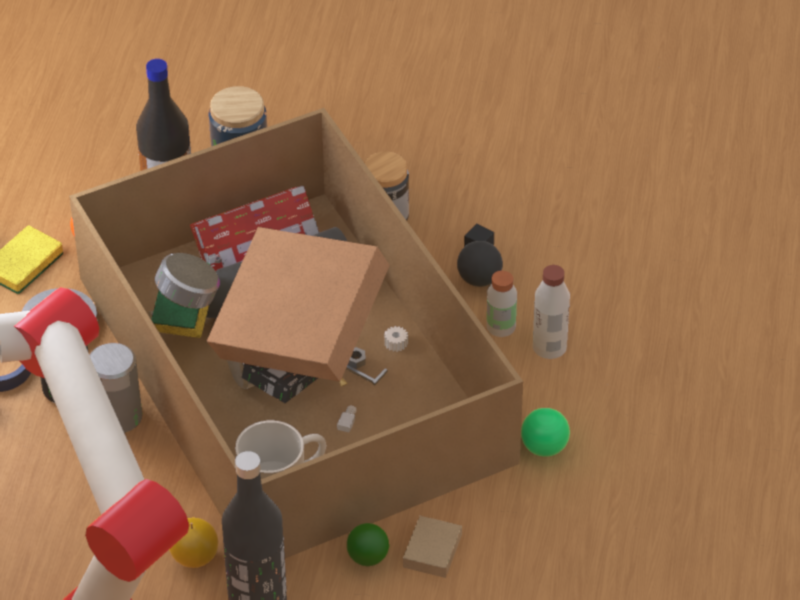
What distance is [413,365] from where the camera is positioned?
12.176ft

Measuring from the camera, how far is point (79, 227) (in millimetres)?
3719

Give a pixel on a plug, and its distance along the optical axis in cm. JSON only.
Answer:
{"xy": [347, 419], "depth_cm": 362.8}

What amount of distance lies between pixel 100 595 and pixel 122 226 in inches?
31.40

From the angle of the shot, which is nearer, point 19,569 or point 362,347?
point 19,569

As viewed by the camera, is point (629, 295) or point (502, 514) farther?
point (629, 295)

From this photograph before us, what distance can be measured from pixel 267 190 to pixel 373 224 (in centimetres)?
19.3

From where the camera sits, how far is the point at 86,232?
12.103ft

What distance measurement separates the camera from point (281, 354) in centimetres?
350.1

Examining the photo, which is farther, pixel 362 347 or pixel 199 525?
pixel 362 347

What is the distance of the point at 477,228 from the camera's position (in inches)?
151.84

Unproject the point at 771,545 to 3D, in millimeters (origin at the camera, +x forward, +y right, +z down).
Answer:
(3493, 494, 326)

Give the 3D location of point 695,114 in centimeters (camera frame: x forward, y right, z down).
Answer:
(407.1, 45.8, -28.7)

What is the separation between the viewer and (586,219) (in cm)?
391.4

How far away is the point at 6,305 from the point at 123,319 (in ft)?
0.749

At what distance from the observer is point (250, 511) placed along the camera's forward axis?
3.245 meters

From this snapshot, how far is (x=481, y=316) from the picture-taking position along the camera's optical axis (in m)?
3.780

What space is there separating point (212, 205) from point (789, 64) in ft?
3.172

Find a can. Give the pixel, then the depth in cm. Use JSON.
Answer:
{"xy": [187, 280], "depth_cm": 360.2}
